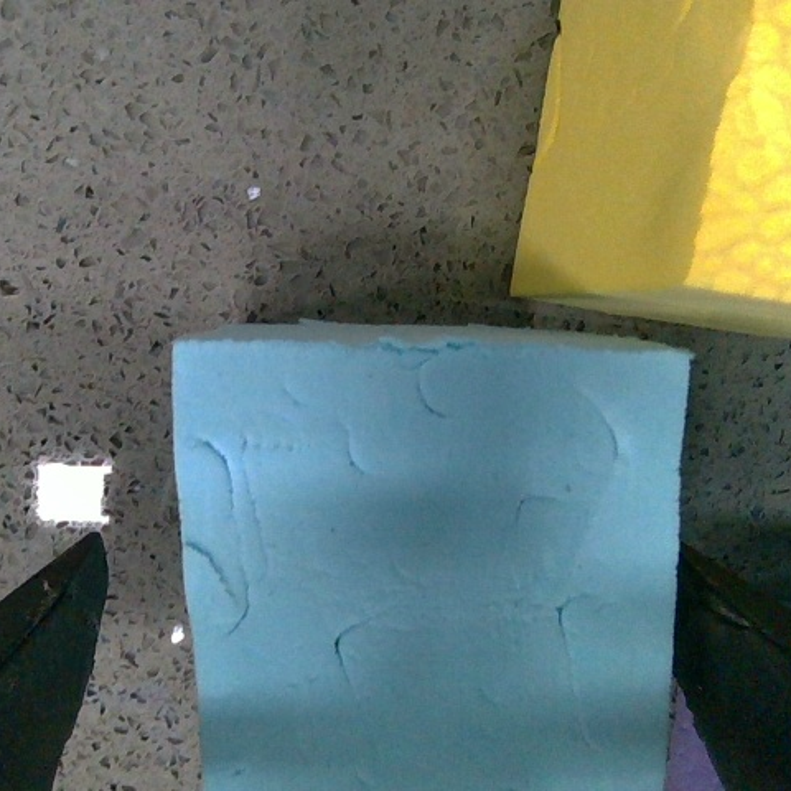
Query: How far should the hand move laterally to line up with the yellow cube at (681, 149)?
Result: Right 3.4 centimeters.
Query: in gripper-cam coordinates, is the yellow cube at (681, 149) an up move or a down move?
Result: Up.
